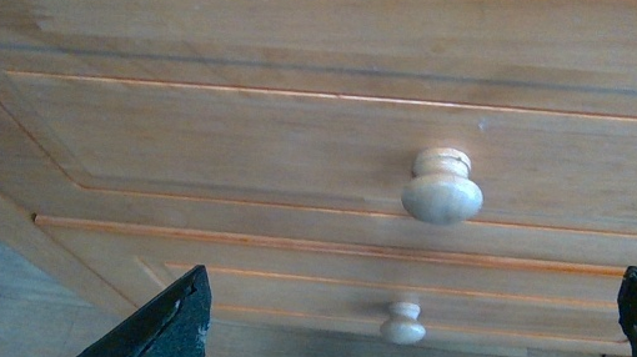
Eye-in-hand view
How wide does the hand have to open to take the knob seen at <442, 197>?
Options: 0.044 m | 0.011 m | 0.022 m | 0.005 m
0.022 m
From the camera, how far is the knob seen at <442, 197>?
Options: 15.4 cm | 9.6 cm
15.4 cm
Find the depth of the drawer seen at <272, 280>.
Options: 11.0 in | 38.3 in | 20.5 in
11.0 in
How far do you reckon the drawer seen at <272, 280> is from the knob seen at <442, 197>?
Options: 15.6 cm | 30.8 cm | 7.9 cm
15.6 cm
